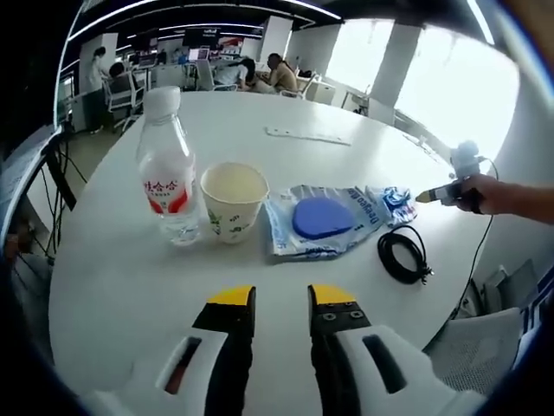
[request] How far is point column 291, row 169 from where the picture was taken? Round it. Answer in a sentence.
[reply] Point column 291, row 169 sits about 37 cm away.
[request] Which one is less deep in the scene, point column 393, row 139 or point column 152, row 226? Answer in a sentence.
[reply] Point column 152, row 226 is closer to the camera.
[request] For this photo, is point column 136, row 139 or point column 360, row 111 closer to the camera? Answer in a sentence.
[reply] That's point column 136, row 139.
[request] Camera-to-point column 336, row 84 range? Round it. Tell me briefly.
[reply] About 333 cm from the camera.
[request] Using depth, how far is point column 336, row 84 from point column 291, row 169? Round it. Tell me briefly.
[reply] About 416 cm.
